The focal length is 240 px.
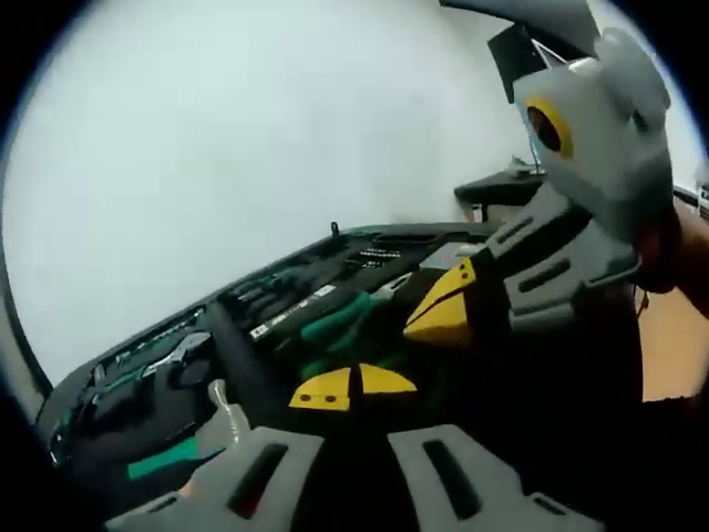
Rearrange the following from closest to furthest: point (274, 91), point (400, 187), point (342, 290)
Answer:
1. point (342, 290)
2. point (274, 91)
3. point (400, 187)

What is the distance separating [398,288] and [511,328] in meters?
0.134

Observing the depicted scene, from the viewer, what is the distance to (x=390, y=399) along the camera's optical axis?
0.076 meters

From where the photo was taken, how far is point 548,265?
7.6 cm

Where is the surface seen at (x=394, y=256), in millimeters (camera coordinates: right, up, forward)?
(46, 11, 290)

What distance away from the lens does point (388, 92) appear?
2.537ft

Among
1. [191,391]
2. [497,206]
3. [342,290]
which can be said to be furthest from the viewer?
[497,206]

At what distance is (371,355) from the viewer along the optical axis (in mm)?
137

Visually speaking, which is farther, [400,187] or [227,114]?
[400,187]

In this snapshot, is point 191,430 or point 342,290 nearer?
point 191,430

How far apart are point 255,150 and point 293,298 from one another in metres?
0.488

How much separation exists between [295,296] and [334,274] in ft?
0.193

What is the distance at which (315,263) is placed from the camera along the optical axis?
0.363 metres

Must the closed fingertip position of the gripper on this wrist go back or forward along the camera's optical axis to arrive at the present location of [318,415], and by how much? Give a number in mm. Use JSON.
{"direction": "back", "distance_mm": 58}

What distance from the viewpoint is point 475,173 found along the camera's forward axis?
1.187m

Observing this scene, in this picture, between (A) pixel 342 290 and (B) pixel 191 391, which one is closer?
(B) pixel 191 391

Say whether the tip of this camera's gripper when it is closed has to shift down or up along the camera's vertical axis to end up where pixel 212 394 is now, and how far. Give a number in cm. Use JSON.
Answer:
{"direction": "down", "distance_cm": 4.0}

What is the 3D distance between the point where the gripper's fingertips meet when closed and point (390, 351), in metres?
0.025

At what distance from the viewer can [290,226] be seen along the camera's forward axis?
0.625 meters

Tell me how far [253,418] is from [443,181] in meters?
1.141

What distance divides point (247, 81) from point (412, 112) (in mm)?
700

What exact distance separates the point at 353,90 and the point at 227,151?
51.2cm

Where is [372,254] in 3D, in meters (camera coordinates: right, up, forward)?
(0.020, 0.015, 0.325)

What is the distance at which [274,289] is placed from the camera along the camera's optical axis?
30.0 centimetres

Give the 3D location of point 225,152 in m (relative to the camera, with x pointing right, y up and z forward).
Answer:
(-0.342, 0.291, 0.483)

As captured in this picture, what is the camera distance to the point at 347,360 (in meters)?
0.137

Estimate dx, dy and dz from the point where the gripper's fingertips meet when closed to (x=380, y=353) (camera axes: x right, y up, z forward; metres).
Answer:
(0.016, -0.003, 0.013)
